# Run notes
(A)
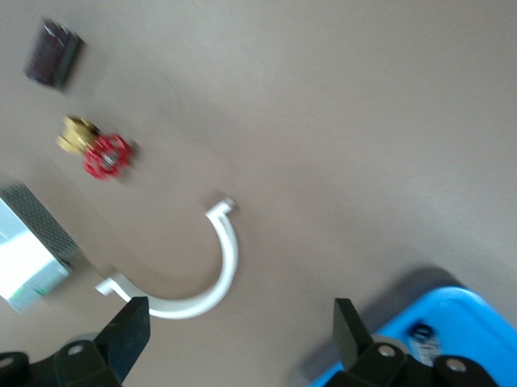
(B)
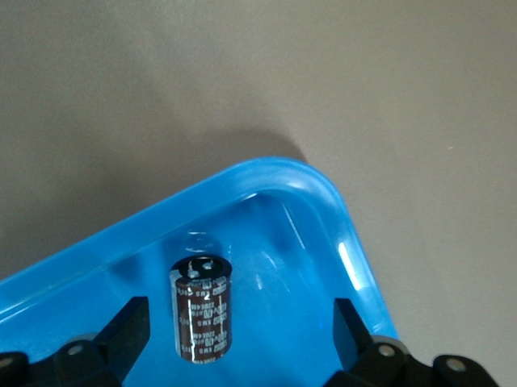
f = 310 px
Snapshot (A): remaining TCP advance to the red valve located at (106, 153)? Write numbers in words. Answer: Sixteen centimetres.
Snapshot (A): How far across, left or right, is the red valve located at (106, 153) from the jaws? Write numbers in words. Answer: Fifteen centimetres left.
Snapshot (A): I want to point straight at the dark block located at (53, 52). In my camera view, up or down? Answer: Up.
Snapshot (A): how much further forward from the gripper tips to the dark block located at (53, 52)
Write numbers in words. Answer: Seventeen centimetres.
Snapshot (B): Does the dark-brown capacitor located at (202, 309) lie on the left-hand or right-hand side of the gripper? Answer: Left.
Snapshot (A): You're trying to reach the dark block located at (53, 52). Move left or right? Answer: Left.
